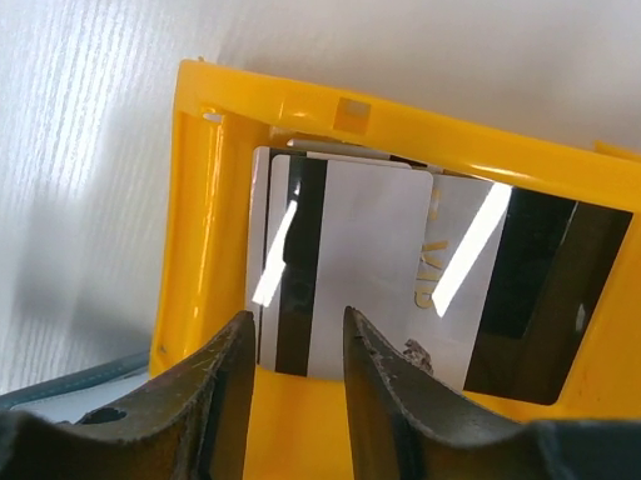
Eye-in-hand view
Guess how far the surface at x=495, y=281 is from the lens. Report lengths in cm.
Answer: I'd estimate 17.2 cm.
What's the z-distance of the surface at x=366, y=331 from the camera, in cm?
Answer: Around 12.2 cm.
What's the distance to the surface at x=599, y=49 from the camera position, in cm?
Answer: Around 16.6 cm.
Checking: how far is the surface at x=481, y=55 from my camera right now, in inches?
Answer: That's 6.7 in.
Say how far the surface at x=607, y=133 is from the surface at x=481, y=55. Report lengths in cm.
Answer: Roughly 5.3 cm in a straight line.
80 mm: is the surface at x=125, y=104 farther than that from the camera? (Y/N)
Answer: Y.
